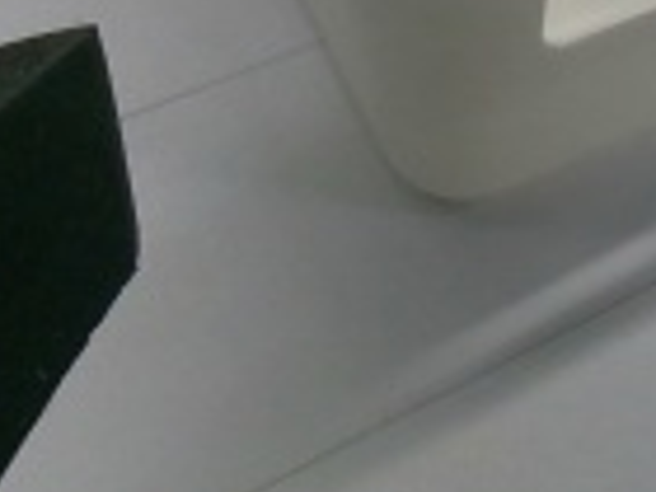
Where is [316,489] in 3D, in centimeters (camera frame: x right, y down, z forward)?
(-0.1, 4.4, 19.4)

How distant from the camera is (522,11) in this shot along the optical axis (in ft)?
0.52

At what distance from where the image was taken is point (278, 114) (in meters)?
0.24

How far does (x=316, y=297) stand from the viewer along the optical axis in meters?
0.21

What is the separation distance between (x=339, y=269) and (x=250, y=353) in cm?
2.4

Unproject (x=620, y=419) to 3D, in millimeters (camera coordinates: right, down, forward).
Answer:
(56, 33, 190)

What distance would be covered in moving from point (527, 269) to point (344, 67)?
0.06 m

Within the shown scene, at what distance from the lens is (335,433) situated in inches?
7.83

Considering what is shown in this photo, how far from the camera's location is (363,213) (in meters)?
0.22

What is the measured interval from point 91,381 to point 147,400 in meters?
0.01

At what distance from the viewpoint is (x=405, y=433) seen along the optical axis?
196 mm

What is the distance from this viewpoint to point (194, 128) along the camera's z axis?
0.24 m

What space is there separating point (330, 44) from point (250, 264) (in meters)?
0.06

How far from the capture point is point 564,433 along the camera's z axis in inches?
7.52

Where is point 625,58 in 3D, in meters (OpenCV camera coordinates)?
(0.056, -0.035, 0.183)

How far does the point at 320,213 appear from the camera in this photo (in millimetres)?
223

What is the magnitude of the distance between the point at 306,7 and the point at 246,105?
0.03 metres
